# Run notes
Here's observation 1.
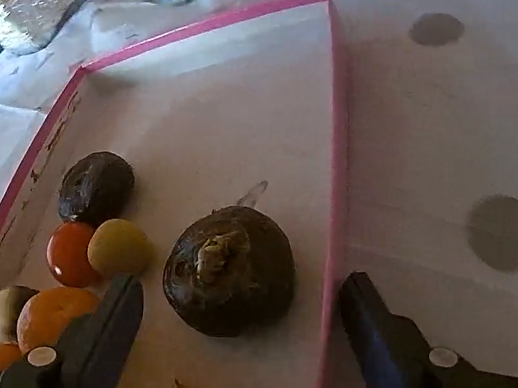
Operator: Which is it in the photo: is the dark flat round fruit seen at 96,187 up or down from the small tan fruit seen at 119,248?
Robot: Up.
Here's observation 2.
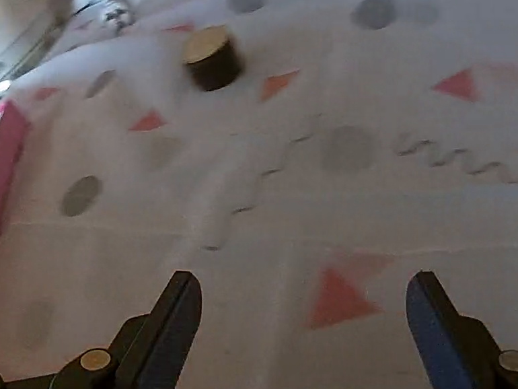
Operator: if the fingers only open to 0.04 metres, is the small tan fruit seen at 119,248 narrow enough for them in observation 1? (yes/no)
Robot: Yes.
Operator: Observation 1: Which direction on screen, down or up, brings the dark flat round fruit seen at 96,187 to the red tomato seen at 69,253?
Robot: Down.
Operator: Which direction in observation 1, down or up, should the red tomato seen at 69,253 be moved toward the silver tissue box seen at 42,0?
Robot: Up.
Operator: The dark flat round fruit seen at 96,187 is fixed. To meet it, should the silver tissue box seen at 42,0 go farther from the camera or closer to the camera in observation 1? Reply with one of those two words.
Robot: Closer.
